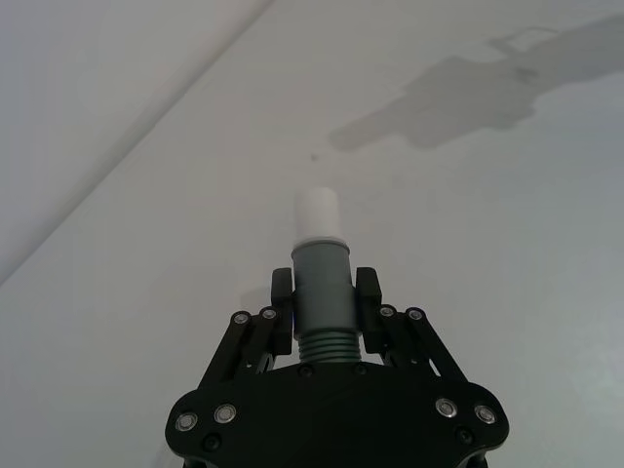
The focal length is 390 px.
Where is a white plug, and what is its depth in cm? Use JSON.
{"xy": [317, 214], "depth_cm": 17.4}
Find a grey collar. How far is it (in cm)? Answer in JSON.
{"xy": [323, 282], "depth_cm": 15.0}
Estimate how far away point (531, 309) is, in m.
0.224
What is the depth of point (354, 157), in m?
0.312
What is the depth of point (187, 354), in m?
0.245
